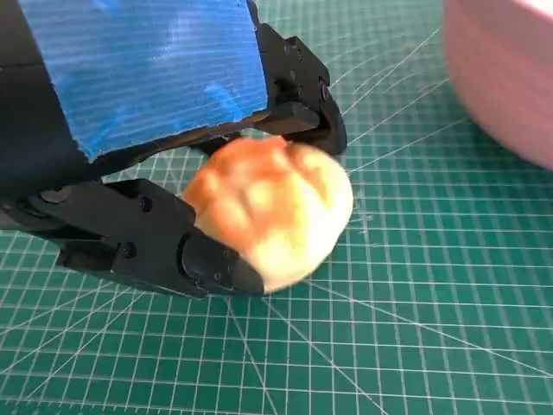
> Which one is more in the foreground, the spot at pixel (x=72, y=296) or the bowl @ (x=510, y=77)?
the bowl @ (x=510, y=77)
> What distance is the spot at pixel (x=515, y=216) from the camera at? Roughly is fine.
around 17 cm
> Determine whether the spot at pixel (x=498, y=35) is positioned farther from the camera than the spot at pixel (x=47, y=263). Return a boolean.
false
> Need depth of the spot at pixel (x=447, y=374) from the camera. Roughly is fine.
around 14 cm
